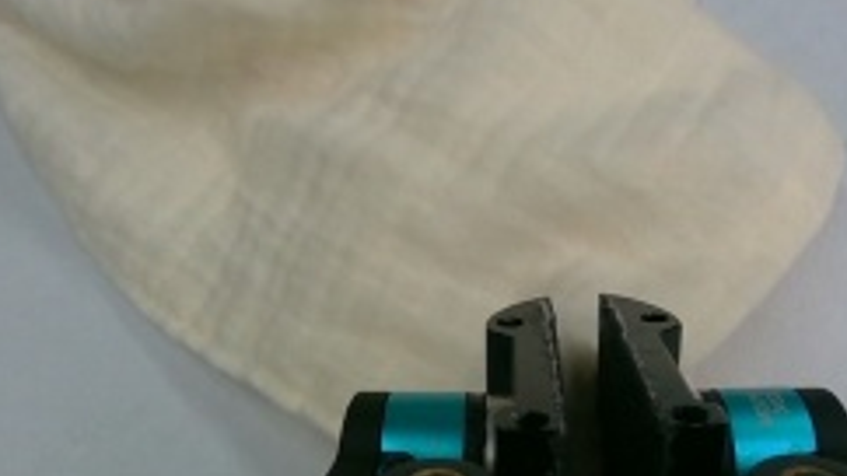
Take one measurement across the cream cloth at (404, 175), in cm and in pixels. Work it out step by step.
Real span ≈ 16.6 cm
Endpoints: (43, 175), (838, 175)
Apparent span = 838 - 43 = 795 px
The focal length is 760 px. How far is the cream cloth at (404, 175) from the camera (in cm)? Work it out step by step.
Distance = focal length * real span / apparent span = 760 * 16.6 / 795 = 15.9 cm
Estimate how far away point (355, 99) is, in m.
0.164
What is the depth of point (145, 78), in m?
0.165
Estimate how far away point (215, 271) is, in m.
0.143
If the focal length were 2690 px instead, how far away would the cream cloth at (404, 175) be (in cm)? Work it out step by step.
Distance = focal length * real span / apparent span = 2690 * 16.6 / 795 = 56.2 cm
